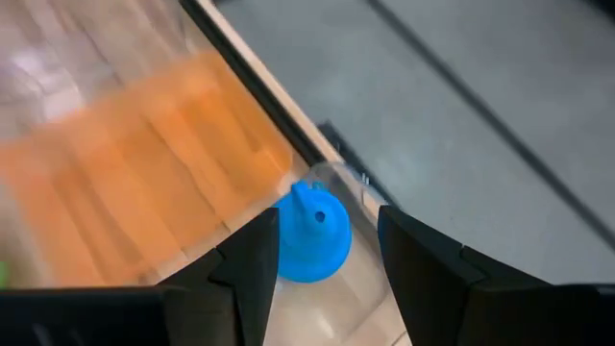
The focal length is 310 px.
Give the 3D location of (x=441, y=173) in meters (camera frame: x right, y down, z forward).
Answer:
(0.603, 0.014, 1.386)

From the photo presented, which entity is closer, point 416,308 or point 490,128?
point 416,308

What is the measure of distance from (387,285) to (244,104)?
297mm

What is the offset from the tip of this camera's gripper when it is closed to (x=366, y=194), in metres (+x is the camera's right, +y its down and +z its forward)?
(0.067, 0.012, 0.289)

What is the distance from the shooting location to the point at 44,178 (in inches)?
14.70

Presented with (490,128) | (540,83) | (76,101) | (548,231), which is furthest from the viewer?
(540,83)

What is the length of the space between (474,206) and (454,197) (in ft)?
0.31

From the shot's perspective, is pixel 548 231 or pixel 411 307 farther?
pixel 548 231

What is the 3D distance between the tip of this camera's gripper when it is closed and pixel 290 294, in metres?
0.28

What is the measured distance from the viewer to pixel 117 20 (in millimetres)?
460

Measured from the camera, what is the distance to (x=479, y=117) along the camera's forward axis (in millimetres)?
1509

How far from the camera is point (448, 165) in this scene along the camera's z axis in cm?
140.3

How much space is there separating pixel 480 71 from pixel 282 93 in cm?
155.6

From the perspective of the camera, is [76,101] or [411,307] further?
[76,101]

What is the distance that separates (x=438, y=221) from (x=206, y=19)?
1.18m

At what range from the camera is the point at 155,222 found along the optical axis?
37.0 centimetres

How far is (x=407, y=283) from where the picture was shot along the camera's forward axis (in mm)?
83

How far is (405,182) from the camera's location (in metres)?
1.35

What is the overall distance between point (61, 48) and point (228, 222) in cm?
34.8

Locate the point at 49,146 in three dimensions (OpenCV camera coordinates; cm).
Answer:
(-32.1, -3.0, 38.7)

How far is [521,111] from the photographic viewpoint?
1547mm

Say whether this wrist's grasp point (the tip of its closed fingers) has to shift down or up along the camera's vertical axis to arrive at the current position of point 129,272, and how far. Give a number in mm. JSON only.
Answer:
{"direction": "down", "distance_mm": 96}

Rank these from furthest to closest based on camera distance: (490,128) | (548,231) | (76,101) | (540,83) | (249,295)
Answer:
(540,83) > (490,128) > (548,231) > (76,101) > (249,295)

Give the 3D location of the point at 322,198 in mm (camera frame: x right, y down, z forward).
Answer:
(11, 19, 209)

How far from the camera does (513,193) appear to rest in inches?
54.54

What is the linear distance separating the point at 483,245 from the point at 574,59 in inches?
49.30

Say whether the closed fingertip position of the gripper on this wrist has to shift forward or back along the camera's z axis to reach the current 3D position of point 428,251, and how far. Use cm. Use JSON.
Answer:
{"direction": "back", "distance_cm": 3.7}
